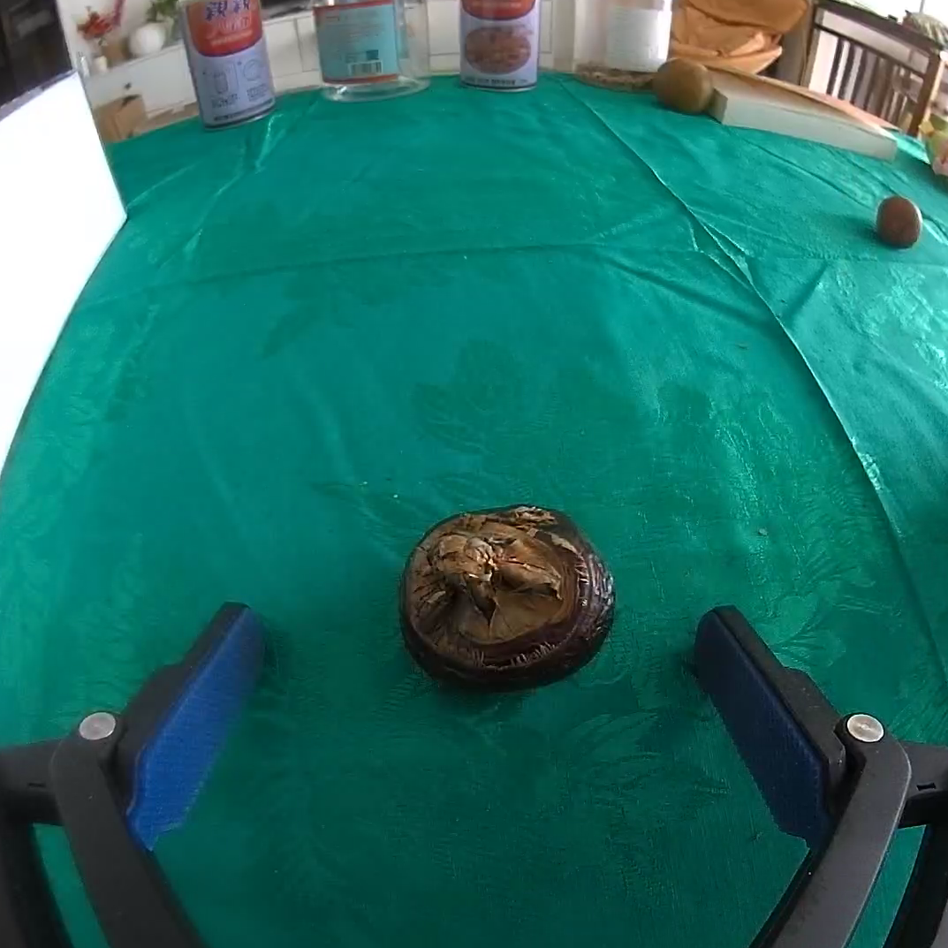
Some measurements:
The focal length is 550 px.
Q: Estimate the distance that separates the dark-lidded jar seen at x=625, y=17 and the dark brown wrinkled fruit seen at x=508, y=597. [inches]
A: approx 17.8in
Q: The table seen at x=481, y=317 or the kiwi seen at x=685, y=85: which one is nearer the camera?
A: The table is closer to the camera.
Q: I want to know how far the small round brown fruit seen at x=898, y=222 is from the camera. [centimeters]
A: 21.4cm, roughly.
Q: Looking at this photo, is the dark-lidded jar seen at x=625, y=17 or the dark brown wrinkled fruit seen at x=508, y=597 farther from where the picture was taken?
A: Farther: the dark-lidded jar
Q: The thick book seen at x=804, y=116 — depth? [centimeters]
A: I'd say 31.8cm.
